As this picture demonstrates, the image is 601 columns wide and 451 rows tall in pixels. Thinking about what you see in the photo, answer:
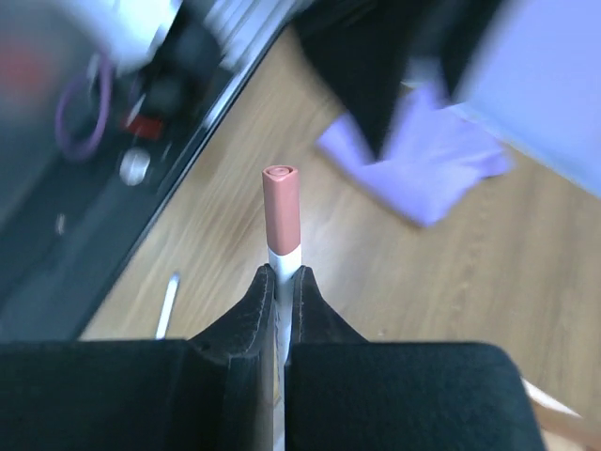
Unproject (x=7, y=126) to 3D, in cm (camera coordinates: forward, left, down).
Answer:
(41.4, 33.7, -11.5)

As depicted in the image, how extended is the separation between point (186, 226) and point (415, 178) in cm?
28.9

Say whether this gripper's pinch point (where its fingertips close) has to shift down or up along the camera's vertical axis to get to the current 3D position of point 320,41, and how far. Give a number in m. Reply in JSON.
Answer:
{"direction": "up", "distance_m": 0.103}

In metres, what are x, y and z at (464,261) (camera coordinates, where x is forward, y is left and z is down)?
(0.497, -0.218, 0.046)

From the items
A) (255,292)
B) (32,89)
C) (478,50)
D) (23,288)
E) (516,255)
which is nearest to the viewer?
(255,292)

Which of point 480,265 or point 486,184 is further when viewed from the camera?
point 486,184

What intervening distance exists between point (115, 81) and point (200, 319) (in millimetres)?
303

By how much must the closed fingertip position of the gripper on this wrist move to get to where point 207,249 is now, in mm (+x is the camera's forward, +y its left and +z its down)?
(280, 105, 6)

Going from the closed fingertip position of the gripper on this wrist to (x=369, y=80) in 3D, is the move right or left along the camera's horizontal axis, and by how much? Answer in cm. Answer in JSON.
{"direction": "right", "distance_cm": 3.6}

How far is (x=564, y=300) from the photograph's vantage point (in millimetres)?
516

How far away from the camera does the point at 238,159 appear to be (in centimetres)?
46.4

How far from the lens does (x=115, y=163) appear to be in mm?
428

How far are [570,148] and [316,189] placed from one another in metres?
0.451

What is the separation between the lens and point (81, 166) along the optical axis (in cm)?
42.0

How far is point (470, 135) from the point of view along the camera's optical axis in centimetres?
50.9

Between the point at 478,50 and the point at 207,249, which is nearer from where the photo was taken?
the point at 478,50

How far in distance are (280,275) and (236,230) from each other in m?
0.311

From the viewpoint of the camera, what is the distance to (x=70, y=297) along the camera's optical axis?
386mm

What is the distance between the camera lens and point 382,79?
0.160 metres

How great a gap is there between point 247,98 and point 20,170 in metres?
0.277

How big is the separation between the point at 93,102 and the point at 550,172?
2.143ft

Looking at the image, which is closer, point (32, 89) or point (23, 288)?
point (23, 288)

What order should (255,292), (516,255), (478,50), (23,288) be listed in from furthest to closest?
(516,255), (23,288), (478,50), (255,292)

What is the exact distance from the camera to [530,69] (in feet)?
1.712

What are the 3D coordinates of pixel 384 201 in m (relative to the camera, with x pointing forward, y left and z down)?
(0.492, -0.109, -0.035)

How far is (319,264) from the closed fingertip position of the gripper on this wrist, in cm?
30.6

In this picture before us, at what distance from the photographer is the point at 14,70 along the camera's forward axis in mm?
430
